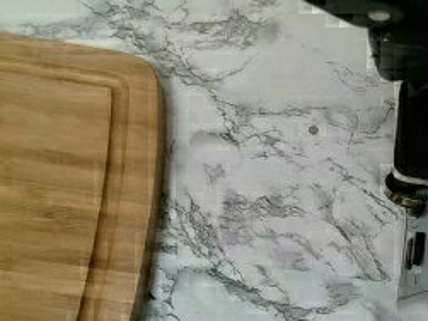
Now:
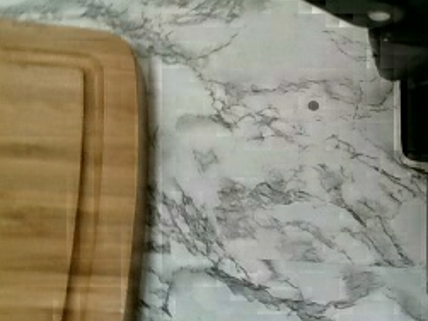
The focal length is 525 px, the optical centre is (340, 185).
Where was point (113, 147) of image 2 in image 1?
[134, 159]
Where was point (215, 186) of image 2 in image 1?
[221, 197]
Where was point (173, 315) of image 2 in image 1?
[175, 307]
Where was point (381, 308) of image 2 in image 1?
[356, 316]
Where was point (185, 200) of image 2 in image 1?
[193, 208]
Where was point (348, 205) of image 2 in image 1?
[337, 223]
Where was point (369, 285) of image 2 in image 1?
[349, 295]
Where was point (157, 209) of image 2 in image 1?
[169, 214]
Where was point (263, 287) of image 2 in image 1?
[255, 290]
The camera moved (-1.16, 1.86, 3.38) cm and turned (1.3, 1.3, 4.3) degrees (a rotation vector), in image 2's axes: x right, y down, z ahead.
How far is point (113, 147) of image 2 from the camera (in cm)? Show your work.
In image 1: (134, 159)
Lens distortion: small
With the camera's turn undone = (134, 159) rotated by (-1.3, -1.3, -4.3) degrees = (119, 187)
Shift in y = 187 - 147 = 40 px
Pixels from centre = 187 - 185 = 2 px
Depth = (focal length * move down - pixels from centre * move ahead) / shift = (525 * 1.86 - 2 * 3.38) / 40 = (976.5 - 6.76) / 40 = 969.74 / 40 = 24.2 cm
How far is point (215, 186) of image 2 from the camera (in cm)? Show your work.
In image 1: (221, 197)
Lens distortion: small
With the camera's turn undone = (221, 197) rotated by (-1.3, -1.3, -4.3) degrees = (210, 218)
Shift in y = 218 - 186 = 32 px
Pixels from centre = 218 - 185 = 33 px
Depth = (focal length * move down - pixels from centre * move ahead) / shift = (525 * 1.86 - 33 * 3.38) / 32 = (976.5 - 111.54) / 32 = 864.96 / 32 = 27.0 cm
